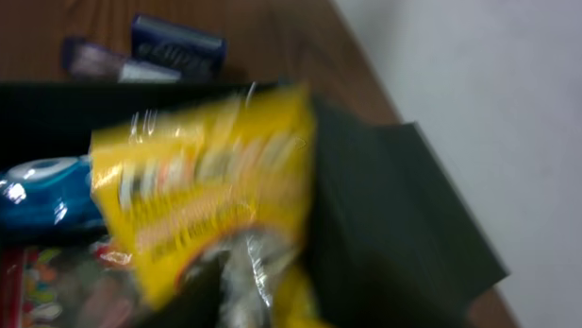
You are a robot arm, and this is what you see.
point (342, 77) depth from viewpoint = 38.4 centimeters
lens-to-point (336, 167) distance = 20.4 centimeters
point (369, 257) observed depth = 17.6 centimeters
